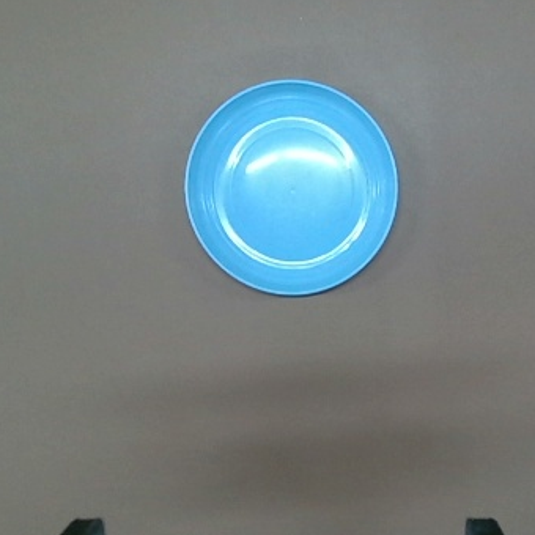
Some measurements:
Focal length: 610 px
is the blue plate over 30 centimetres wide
no
